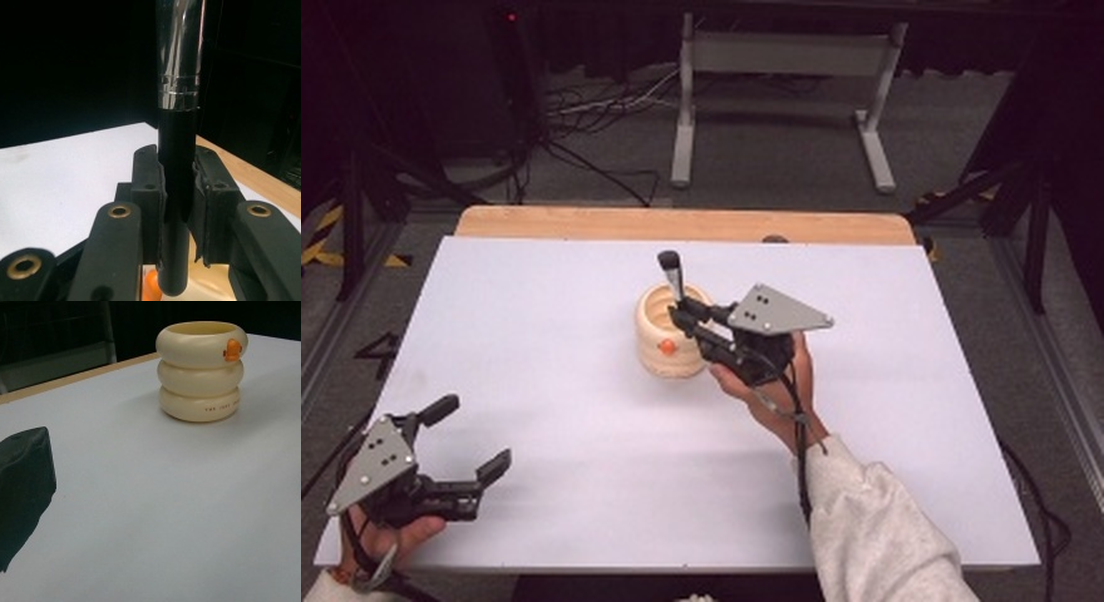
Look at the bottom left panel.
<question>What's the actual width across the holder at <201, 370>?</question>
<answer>About 9.9 cm.</answer>
